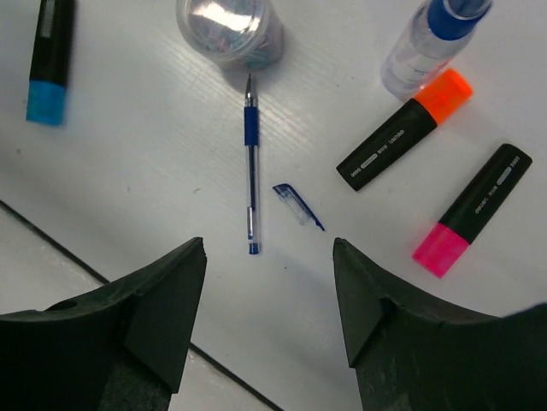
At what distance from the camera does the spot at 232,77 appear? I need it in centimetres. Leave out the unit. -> 25.8
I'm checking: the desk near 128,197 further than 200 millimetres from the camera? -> yep
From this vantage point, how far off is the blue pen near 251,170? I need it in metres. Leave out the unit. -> 0.259
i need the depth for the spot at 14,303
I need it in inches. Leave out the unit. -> 11.3
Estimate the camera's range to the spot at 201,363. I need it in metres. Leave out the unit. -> 0.276
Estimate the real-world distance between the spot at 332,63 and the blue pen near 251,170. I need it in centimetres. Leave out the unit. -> 10.0
